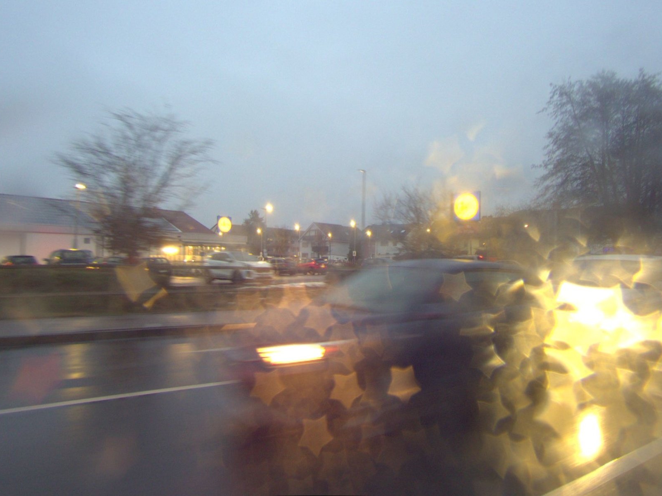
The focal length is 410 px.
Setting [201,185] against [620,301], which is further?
[201,185]

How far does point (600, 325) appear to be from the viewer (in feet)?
18.1

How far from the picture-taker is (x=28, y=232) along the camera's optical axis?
36.0 metres

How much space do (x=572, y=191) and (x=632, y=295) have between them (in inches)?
1231

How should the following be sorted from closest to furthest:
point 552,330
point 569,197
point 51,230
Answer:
point 552,330 → point 569,197 → point 51,230

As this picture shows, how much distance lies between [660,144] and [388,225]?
20750 millimetres

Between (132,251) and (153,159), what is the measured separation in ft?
11.5

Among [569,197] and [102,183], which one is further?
[569,197]

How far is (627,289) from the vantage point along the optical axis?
6.07 m

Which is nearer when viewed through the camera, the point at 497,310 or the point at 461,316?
the point at 461,316

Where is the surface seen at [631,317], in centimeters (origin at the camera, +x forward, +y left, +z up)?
(599, -436, -97)

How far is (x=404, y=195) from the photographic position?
2500cm

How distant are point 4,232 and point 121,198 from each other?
92.9 ft

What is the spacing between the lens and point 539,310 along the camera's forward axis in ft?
14.6

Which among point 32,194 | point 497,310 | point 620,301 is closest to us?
point 497,310

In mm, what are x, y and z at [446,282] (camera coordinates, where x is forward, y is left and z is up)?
(4381, -1239, -350)

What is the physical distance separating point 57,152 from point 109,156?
5.10ft

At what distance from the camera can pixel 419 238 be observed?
25.5 meters

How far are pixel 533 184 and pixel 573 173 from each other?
3551mm

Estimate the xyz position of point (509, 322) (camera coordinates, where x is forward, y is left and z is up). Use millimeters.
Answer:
(4147, -1810, -723)

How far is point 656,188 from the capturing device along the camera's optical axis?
2857 cm

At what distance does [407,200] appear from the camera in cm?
2321

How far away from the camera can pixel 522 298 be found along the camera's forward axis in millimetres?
4409
